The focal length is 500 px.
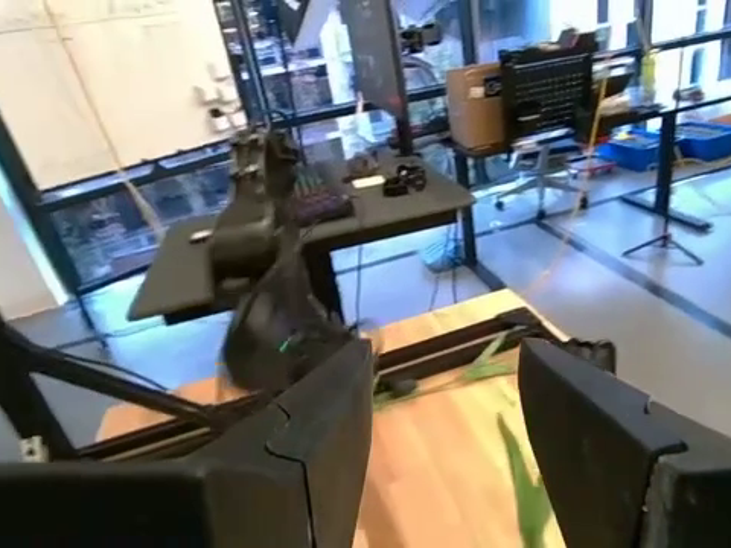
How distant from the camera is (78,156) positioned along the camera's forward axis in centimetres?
277.0

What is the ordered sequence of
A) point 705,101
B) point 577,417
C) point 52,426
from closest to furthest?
point 577,417 → point 52,426 → point 705,101

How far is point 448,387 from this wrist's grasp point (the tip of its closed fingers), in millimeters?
675

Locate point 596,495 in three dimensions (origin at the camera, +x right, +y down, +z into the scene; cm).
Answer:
(3.4, 3.3, 7.0)

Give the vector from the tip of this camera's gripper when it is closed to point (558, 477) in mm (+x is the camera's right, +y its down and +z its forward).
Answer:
(14, 17, -25)

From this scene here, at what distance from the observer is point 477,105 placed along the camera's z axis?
2361 millimetres

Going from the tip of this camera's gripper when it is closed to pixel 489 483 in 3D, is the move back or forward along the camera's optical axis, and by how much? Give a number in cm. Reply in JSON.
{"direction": "forward", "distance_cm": 47.6}

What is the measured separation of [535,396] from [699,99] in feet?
10.564

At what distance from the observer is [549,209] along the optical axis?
350.0 centimetres

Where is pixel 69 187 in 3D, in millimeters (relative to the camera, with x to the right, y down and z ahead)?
(-1629, -475, 2858)

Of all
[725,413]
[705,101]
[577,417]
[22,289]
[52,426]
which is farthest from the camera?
[22,289]

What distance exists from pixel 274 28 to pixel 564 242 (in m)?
2.252

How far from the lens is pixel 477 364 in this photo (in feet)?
2.540

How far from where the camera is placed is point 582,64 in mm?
2196

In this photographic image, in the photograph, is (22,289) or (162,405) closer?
(162,405)

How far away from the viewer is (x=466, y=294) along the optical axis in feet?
8.641

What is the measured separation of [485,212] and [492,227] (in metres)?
0.297

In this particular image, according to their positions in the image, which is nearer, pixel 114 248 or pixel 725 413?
pixel 725 413

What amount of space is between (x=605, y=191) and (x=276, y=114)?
7.964 feet

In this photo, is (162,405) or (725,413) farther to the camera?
(725,413)

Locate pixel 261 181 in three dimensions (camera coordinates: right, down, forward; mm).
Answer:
(-114, -102, 558)

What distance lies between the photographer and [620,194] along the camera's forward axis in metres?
3.438

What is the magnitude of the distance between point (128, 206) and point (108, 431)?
8.570 ft

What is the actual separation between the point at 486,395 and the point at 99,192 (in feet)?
9.237

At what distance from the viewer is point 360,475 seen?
8.9 cm

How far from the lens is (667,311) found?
2.183 metres

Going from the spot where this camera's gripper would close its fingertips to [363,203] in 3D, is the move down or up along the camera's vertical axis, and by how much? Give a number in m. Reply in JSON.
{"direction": "up", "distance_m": 0.186}
